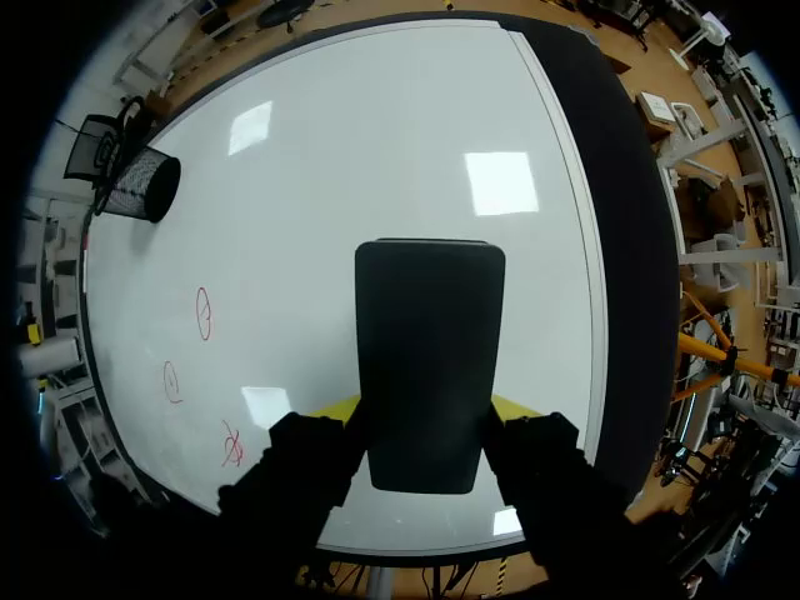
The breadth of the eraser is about 0.050 meters.
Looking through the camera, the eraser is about 0.091 meters away.
